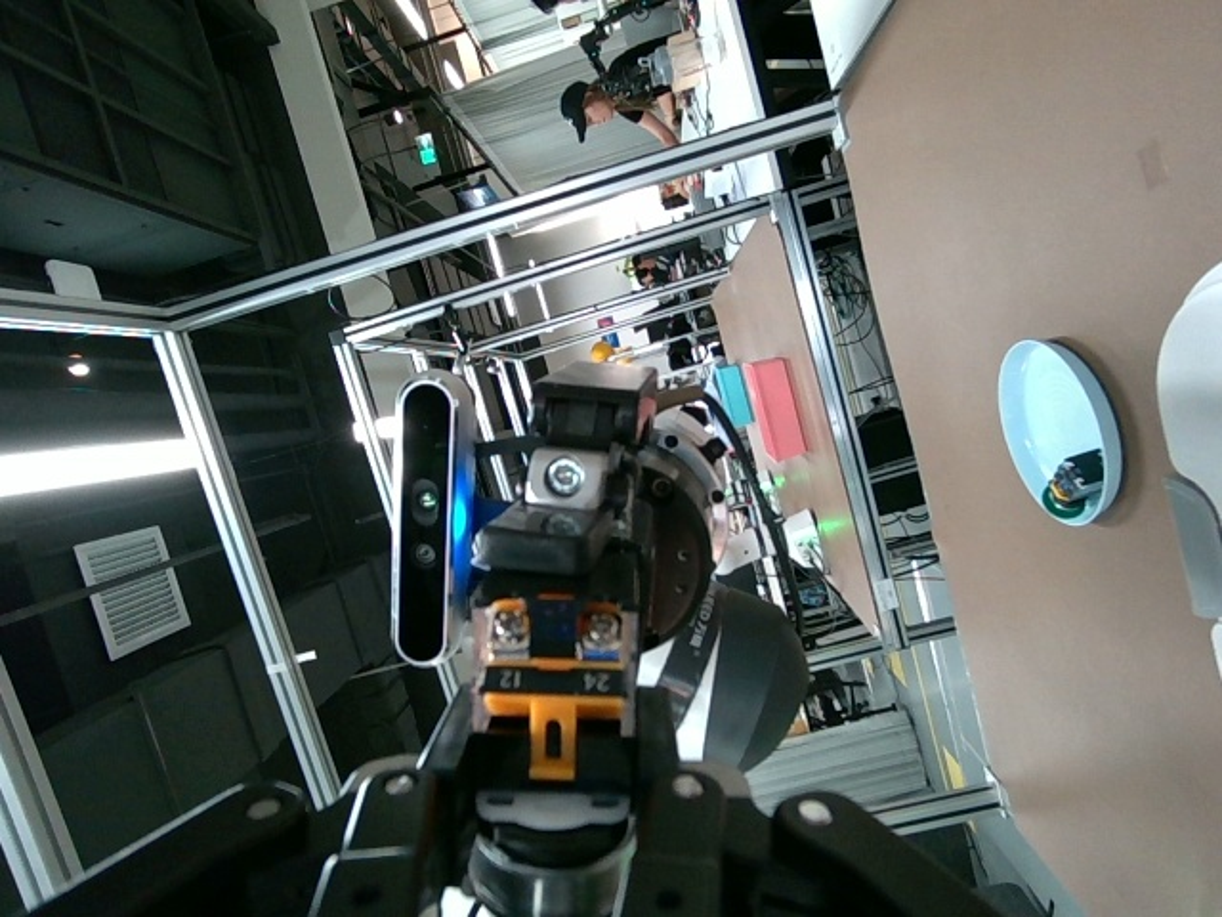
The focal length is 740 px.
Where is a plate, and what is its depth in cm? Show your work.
Location: (1054, 405)
Endpoints: (1024, 340), (1096, 519)
Span in the image = √((1096 - 1024)² + (519 - 340)²) = 193 px
Physical span ≈ 18.0 cm
Depth = focal length · physical span / span in the image = 740 · 18.0 / 193 = 69.0 cm
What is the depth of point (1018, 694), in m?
1.02
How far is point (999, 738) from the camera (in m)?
1.15
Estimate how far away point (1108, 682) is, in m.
0.75
